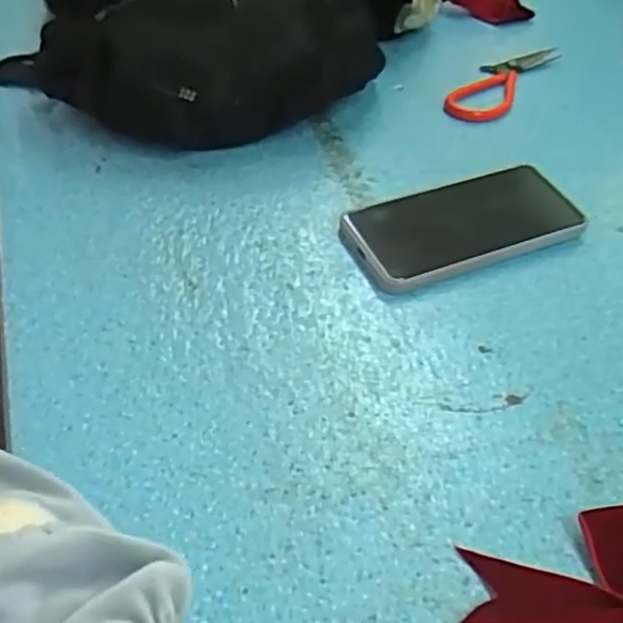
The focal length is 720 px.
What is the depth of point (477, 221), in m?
0.50
